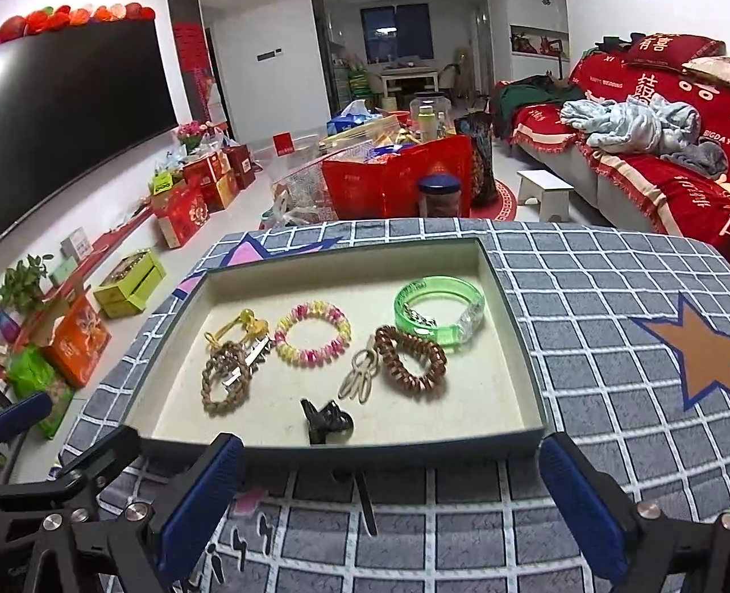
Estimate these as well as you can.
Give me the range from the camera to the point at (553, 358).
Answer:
Around 23.5 centimetres.
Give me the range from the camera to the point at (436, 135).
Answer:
Around 104.7 centimetres.
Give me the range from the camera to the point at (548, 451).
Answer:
Around 8.7 centimetres.
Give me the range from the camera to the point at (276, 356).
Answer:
Around 28.0 centimetres.
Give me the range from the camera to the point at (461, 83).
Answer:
Around 480.3 centimetres.
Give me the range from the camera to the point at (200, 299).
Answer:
Around 34.7 centimetres.
